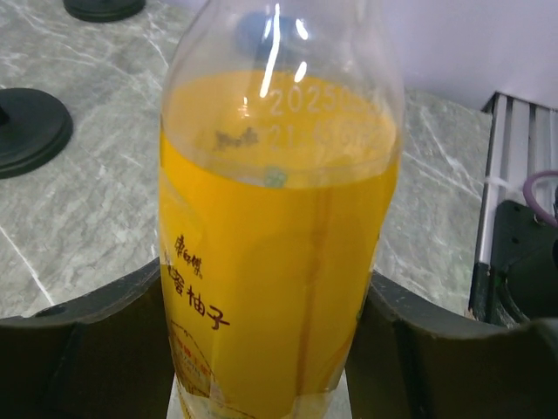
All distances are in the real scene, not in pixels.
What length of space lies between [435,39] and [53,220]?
18.73 inches

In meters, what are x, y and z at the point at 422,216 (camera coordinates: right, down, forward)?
(0.142, 0.004, 0.334)

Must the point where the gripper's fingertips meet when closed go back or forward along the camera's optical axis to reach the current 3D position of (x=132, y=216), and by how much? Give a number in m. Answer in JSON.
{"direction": "forward", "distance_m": 0.155}

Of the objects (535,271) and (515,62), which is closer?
(535,271)

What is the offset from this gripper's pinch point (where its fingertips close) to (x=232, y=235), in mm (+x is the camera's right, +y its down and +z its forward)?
(-3, -13, -80)

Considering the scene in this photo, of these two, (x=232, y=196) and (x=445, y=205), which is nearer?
(x=232, y=196)

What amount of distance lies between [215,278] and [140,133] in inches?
12.89

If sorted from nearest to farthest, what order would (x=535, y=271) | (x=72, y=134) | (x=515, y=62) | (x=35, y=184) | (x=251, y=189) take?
(x=251, y=189) < (x=535, y=271) < (x=35, y=184) < (x=72, y=134) < (x=515, y=62)

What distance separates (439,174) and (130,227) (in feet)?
1.039

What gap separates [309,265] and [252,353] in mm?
28

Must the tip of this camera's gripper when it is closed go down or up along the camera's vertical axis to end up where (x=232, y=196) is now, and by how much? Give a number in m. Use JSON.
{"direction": "up", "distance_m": 0.021}

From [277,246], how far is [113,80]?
16.41 inches

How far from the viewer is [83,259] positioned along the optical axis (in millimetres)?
278

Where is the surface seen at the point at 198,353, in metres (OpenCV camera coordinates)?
(-0.020, 0.036, 0.087)

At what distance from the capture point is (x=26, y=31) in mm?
438

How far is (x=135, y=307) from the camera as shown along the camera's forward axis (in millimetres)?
83

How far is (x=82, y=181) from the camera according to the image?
32.0 centimetres

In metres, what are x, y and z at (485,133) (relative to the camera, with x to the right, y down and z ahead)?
(0.252, -0.094, 0.411)

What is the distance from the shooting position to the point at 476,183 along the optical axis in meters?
0.364

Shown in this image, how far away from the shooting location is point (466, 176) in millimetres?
369

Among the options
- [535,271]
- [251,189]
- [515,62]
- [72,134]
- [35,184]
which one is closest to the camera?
[251,189]

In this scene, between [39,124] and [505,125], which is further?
[505,125]

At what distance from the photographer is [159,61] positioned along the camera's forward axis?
42.9cm

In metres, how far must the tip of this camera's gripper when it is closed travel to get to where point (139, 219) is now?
0.194

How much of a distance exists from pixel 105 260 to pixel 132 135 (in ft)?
0.469

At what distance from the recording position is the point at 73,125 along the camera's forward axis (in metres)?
0.358

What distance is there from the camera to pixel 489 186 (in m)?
0.362
